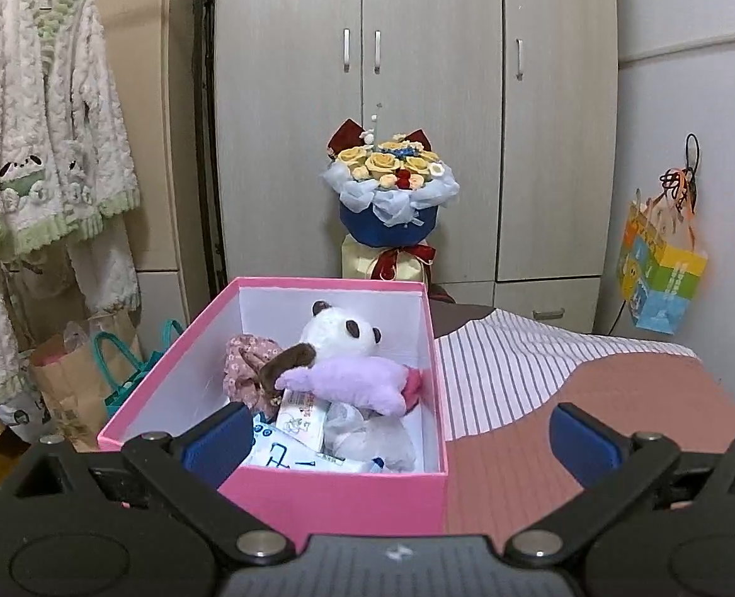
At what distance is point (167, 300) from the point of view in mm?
1304

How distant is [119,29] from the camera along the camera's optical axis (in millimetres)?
999

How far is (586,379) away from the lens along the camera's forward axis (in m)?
0.500

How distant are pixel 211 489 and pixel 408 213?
827mm

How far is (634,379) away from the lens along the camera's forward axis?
1.621ft

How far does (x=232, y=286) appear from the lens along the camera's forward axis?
48.1 centimetres

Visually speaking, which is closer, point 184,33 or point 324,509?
point 324,509

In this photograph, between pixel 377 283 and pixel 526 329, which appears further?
pixel 526 329

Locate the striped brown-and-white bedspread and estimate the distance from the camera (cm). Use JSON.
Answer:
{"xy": [611, 392], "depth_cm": 47.3}

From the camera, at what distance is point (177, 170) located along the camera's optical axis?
3.944 feet

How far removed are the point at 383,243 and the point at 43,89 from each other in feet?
2.741

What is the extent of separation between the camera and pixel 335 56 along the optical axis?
1001 millimetres

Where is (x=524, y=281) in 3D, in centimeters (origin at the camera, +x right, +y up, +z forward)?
(43.5, 4.7, 125.1)

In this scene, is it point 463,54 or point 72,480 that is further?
point 463,54

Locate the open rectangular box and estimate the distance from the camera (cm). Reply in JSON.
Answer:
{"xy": [329, 507], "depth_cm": 23.3}

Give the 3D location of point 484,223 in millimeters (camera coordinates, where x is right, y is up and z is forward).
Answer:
(300, 196, 1181)

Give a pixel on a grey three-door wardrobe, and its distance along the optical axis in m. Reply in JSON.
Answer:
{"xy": [423, 67], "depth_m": 1.024}

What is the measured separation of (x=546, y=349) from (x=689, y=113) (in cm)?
73.0

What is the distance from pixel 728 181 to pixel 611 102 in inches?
18.97

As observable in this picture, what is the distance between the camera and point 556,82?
1052 mm
